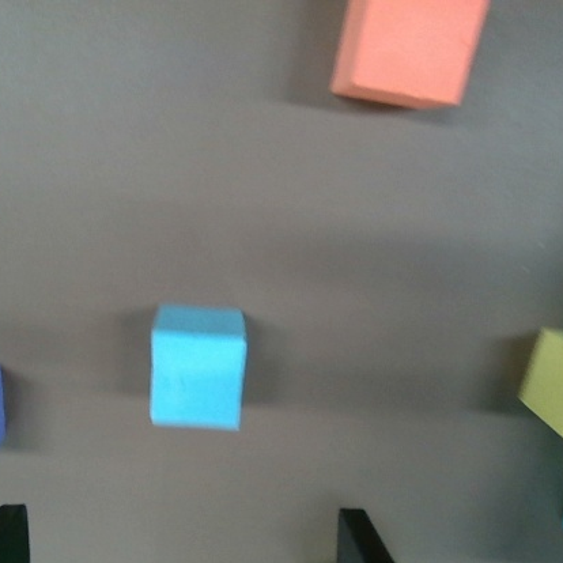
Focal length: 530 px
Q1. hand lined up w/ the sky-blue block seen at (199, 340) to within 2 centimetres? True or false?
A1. False

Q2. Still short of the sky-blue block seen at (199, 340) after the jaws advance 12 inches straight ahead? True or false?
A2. False

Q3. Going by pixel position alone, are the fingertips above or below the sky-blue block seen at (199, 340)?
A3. Below

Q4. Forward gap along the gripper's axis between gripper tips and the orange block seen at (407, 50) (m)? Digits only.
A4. 0.132

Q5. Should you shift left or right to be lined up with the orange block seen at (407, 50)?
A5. right

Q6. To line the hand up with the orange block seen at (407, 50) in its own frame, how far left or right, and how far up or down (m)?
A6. right: 0.109 / up: 0.191

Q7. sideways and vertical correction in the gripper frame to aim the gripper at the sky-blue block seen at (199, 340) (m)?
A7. left: 0.002 / up: 0.033

